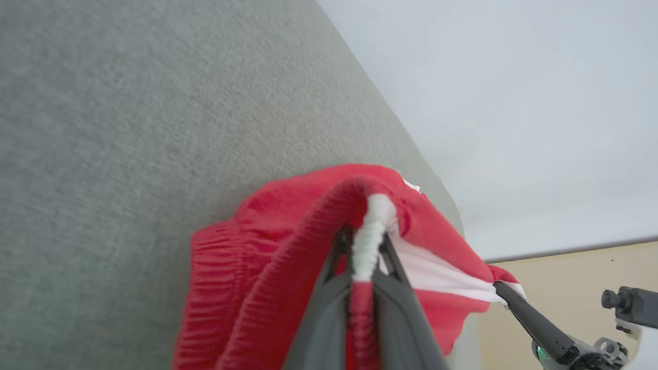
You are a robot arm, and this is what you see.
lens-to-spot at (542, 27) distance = 49 cm
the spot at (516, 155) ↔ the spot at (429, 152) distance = 22 cm
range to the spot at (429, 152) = 79 cm
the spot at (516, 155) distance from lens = 76 cm
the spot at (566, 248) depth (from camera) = 119 cm
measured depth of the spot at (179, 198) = 13 cm
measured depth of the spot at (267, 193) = 15 cm
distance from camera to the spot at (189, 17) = 16 cm
